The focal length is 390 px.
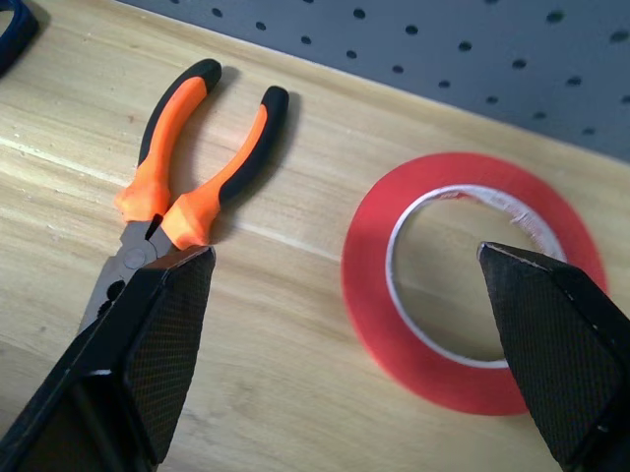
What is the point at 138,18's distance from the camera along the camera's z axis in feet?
0.69

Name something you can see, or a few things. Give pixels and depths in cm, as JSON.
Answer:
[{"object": "tape", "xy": [464, 286], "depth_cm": 17.0}]

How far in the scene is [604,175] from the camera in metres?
0.19

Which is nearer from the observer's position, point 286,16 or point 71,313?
point 71,313

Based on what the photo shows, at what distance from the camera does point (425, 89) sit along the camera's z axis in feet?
0.65

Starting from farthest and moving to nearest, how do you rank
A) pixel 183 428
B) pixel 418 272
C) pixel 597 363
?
pixel 418 272 > pixel 183 428 > pixel 597 363

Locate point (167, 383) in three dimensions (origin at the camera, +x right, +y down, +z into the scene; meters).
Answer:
(-0.026, 0.027, 0.071)

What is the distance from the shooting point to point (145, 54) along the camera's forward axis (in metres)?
0.20

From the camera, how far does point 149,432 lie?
2.50 inches

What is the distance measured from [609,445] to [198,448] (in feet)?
0.43

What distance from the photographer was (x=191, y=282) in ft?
0.28

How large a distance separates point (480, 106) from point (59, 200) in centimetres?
20.5

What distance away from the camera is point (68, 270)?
160 mm

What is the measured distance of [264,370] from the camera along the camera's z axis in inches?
6.05

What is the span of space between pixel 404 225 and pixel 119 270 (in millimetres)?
122

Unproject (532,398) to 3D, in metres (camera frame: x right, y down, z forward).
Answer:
(0.045, 0.033, 0.078)

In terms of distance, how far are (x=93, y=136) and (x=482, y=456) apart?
0.709 ft

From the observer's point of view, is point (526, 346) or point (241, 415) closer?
point (526, 346)
